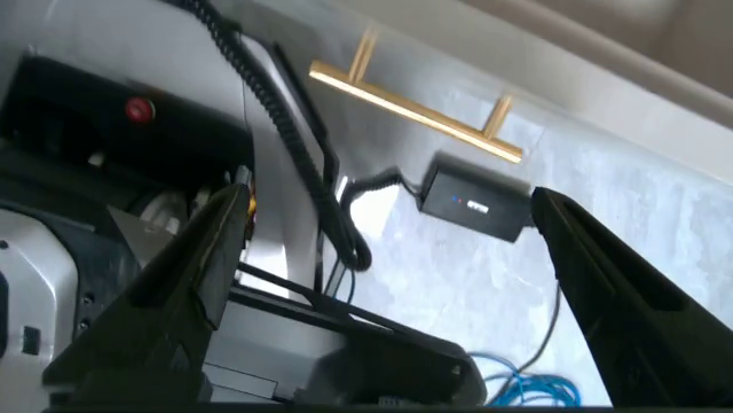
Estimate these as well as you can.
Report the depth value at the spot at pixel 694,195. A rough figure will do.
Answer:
~77 centimeters
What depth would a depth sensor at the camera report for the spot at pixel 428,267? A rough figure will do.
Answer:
~77 centimeters
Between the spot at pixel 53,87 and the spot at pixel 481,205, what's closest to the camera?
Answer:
the spot at pixel 53,87
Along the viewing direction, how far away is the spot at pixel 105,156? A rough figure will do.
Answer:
~46 centimeters
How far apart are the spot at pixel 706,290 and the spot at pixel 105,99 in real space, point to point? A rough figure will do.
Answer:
~122 centimeters
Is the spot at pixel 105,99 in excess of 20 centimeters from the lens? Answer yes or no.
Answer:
yes
